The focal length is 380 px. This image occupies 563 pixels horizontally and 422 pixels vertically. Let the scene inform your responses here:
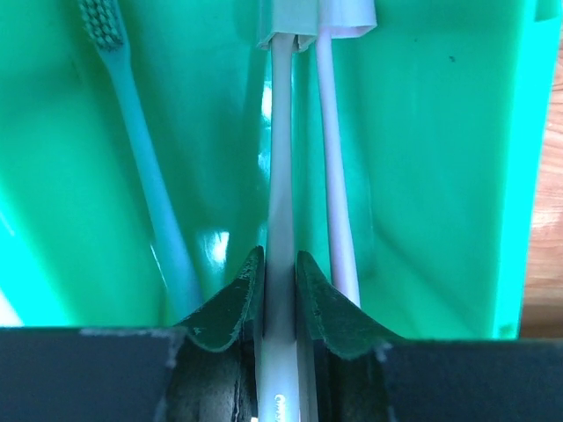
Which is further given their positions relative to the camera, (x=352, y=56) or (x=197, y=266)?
(x=197, y=266)

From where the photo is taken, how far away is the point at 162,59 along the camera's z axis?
0.134 metres

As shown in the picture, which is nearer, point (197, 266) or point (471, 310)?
point (471, 310)

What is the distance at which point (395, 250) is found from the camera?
0.160 meters

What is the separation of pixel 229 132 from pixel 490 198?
0.094 metres

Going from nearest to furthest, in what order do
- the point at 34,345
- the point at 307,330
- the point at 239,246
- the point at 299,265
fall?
the point at 34,345, the point at 307,330, the point at 299,265, the point at 239,246

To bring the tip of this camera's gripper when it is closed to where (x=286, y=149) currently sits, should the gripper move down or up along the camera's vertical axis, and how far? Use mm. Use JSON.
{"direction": "up", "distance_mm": 40}

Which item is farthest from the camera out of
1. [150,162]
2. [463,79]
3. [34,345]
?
[150,162]

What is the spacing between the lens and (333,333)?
2.90 inches

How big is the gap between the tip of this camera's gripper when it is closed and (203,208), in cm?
3.9

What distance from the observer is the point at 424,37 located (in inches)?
4.25

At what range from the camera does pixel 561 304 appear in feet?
0.788

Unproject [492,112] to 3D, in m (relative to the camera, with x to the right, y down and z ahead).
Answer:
(0.052, -0.024, 0.093)

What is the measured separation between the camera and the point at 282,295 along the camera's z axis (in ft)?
0.386

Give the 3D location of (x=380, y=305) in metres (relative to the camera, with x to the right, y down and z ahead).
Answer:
(0.046, 0.044, 0.175)

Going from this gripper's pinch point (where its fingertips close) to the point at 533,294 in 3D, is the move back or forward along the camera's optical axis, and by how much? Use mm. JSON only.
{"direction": "forward", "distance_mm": 81}

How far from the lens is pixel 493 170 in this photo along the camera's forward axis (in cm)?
9.8

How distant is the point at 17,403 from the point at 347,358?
31mm

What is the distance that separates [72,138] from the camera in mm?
109

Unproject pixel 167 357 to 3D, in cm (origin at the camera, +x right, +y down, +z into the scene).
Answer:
(-1.0, 1.3, 3.3)

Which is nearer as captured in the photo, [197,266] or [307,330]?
[307,330]

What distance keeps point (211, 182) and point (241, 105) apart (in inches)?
1.31

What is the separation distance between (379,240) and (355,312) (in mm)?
89

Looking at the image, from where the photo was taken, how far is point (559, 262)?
223 mm

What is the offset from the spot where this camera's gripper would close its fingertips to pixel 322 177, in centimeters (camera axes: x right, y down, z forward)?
(1.7, -3.3, 1.1)

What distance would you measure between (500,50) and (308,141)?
0.081m

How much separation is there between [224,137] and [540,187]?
0.165 metres
